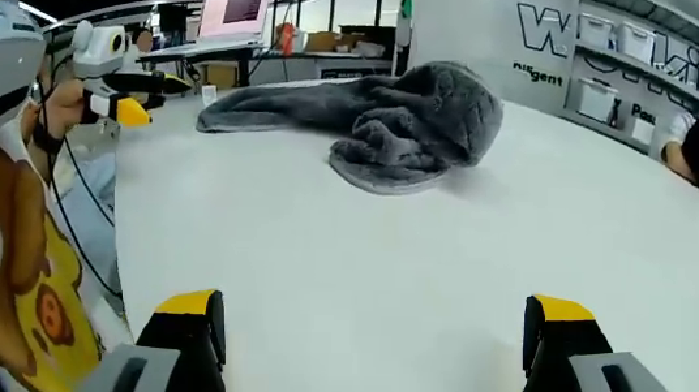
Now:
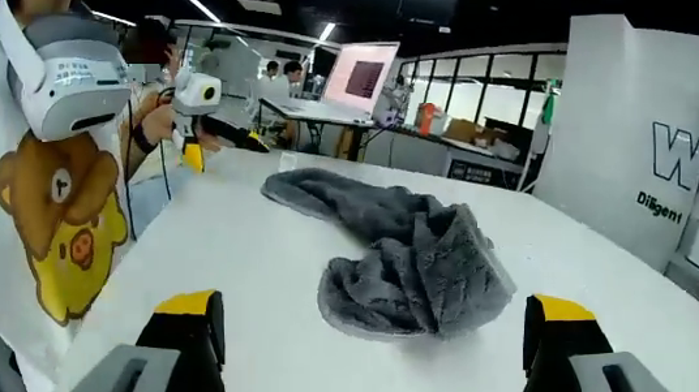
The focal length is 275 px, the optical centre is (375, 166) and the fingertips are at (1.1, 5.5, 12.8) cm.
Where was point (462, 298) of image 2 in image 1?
[479, 120]
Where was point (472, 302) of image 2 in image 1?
[487, 121]
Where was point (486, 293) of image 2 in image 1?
[494, 111]
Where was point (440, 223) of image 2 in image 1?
[415, 81]
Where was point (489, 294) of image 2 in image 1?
[495, 112]
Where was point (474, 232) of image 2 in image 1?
[465, 70]
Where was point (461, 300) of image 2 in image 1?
[479, 122]
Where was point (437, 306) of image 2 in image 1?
[462, 135]
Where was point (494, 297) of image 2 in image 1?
[497, 115]
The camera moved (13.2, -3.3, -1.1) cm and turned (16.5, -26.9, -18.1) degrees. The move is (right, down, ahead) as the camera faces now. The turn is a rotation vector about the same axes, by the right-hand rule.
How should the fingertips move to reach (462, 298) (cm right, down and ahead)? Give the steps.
In image 1: (479, 120)
Lens distortion: noticeable, but triangulation still works here
With the camera's turn undone = (479, 120) rotated by (-16.5, 26.9, 18.1) degrees = (678, 273)
Shift in x = 678 - 462 = 216 px
Pixels from centre = 678 - 375 = 303 px
Depth = (focal length * move right - pixels from centre * move ahead) / shift = (275 * 13.2 - 303 * (-1.1)) / 216 = (3630 - (-333.3)) / 216 = 3963.3 / 216 = 18.3 cm
Right of the camera: about 6.6 cm
Down from the camera: about 10.0 cm
From the fingertips = (right, down, depth) - fingertips = (6.6, 10.0, 18.3) - (1.1, 5.5, 12.8) = (5.5, 4.5, 5.5) cm
Between the fingers? no
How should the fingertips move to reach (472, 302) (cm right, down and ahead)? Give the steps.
In image 1: (487, 121)
Lens distortion: noticeable, but triangulation still works here
With the camera's turn undone = (487, 121) rotated by (-16.5, 26.9, 18.1) degrees = (693, 280)
Shift in x = 693 - 472 = 221 px
Pixels from centre = 693 - 375 = 318 px
Depth = (focal length * move right - pixels from centre * move ahead) / shift = (275 * 13.2 - 318 * (-1.1)) / 221 = (3630 - (-349.8)) / 221 = 3979.8 / 221 = 18.0 cm
Right of the camera: about 7.3 cm
Down from the camera: about 10.3 cm
From the fingertips = (right, down, depth) - fingertips = (7.3, 10.3, 18.0) - (1.1, 5.5, 12.8) = (6.2, 4.8, 5.2) cm
Between the fingers? no
